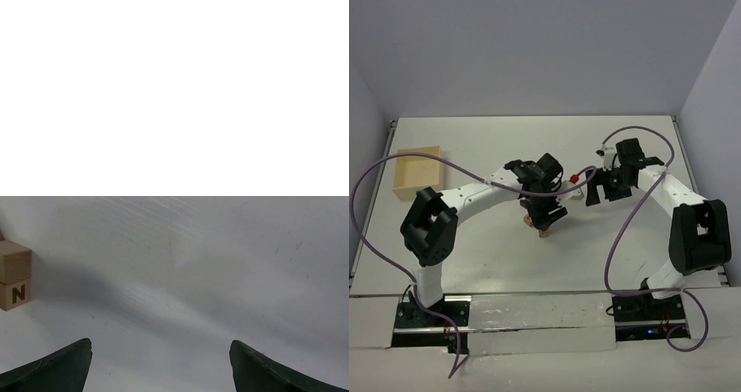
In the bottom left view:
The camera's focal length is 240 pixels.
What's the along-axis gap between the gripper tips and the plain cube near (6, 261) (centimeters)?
9.0
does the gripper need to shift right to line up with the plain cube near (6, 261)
Nope.
